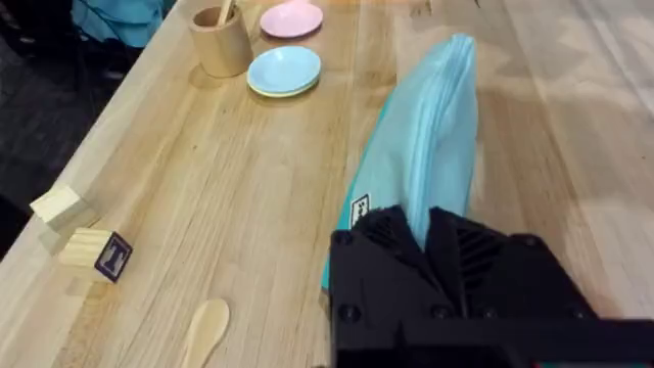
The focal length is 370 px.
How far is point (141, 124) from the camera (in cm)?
38.4
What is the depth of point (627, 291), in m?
0.24
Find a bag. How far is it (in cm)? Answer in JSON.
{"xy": [434, 143], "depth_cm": 22.1}
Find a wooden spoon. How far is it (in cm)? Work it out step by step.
Location: (204, 327)
Opposite edges: (188, 328), (221, 339)
Size in pixels = √((221 − 188)² + (339 − 328)²) = 35 px
Real size ≈ 2.4 cm
Depth = focal length × real size ÷ size in pixels = 370 × 2.4 ÷ 35 = 25.4 cm
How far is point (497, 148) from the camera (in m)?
0.33
